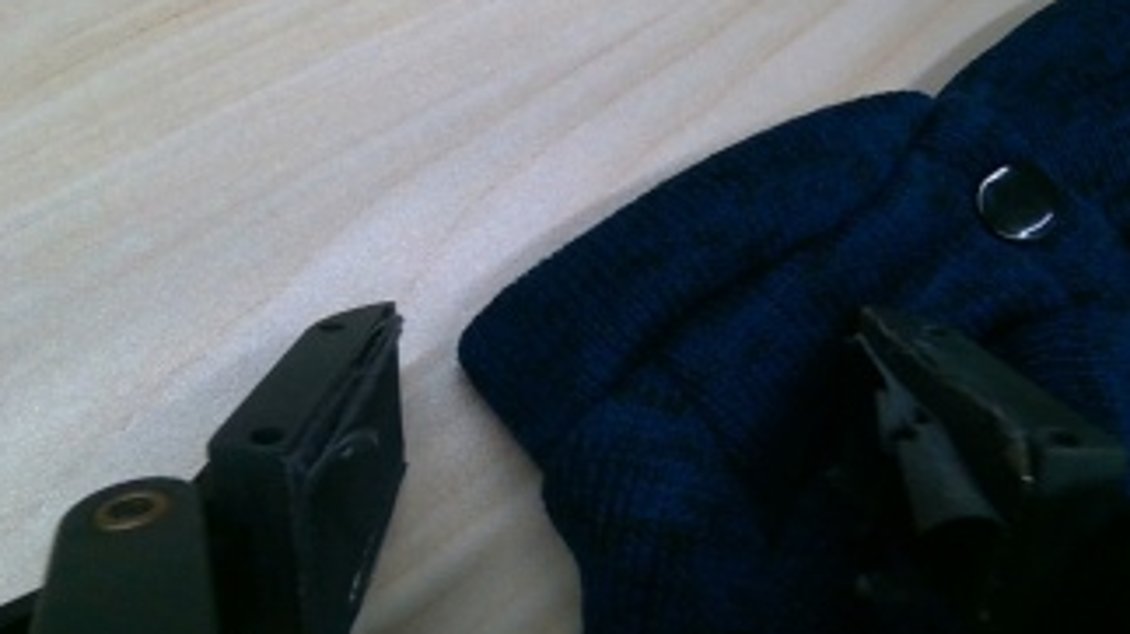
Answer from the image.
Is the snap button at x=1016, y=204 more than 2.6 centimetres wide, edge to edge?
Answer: no
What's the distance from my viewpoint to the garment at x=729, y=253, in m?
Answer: 0.096
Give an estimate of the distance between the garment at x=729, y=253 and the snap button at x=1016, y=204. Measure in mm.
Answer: 42
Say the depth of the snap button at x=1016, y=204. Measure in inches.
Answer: 4.1
